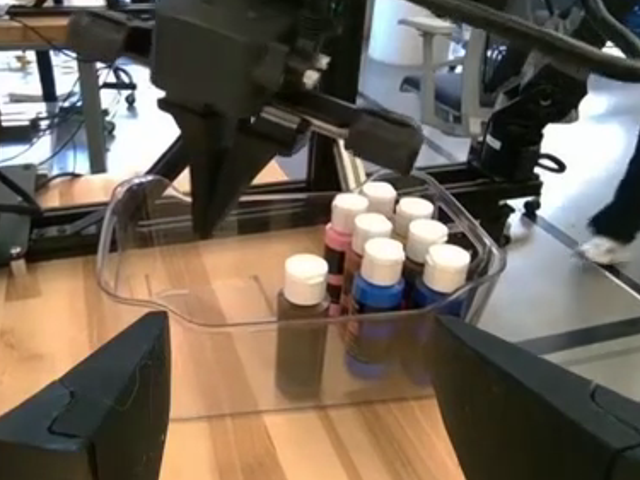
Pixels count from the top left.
From the fingertips, the distance to the white-capped paint bottles at pixel 381,258 comes to 9.9 inches.
